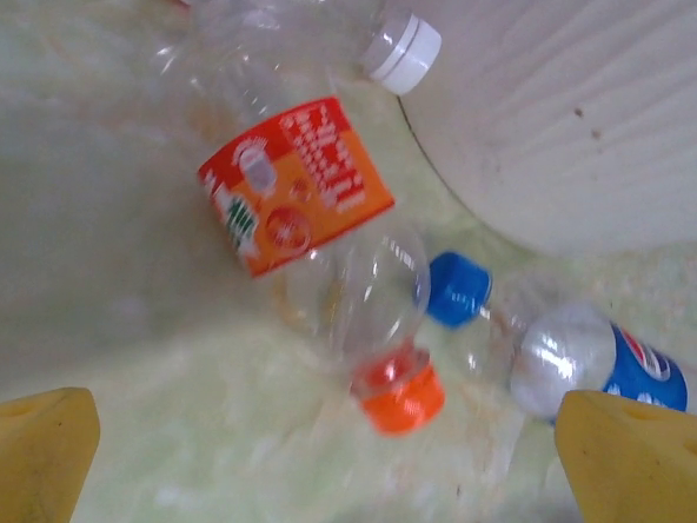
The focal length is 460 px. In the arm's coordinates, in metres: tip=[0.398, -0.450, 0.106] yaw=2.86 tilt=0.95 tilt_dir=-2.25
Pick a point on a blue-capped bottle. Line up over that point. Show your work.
Blue-capped bottle: at (551, 343)
Going straight down, the gripper lands at: (214, 389)
Error right in the picture ≈ 0.131 m
Error up in the picture ≈ 0.020 m
Picture right, in the arm's axes = (cos(yaw), sin(yaw)) = (cos(2.86), sin(2.86)) = (-0.961, 0.278)
Picture up, in the arm's axes = (-sin(yaw), cos(yaw)) = (-0.278, -0.961)
Move = error right × picture right + error up × picture up = 0.131 × (-0.961, 0.278) + 0.020 × (-0.278, -0.961) = (-0.131, 0.017) m
Target = tip + move = (0.398, -0.450) + (-0.131, 0.017) = (0.267, -0.433) m
Distance to move = √((-0.131)² + 0.017²) = 0.132 m
Lined up before moving (within 0.02 m)? 0.132 ≥ 0.02, so no
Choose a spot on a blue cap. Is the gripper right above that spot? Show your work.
Blue cap: at (459, 284)
Going straight down, the gripper lands at: (214, 389)
Error right in the picture ≈ 0.088 m
Error up in the picture ≈ 0.042 m
Picture right, in the arm's axes = (cos(yaw), sin(yaw)) = (cos(2.86), sin(2.86)) = (-0.961, 0.278)
Picture up, in the arm's axes = (-sin(yaw), cos(yaw)) = (-0.278, -0.961)
Move = error right × picture right + error up × picture up = 0.088 × (-0.961, 0.278) + 0.042 × (-0.278, -0.961) = (-0.096, -0.016) m
Target = tip + move = (0.398, -0.450) + (-0.096, -0.016) = (0.302, -0.466) m
Distance to move = √((-0.096)² + (-0.016)²) = 0.097 m
Lined up (within 0.02 m)? 0.097 ≥ 0.02, so no
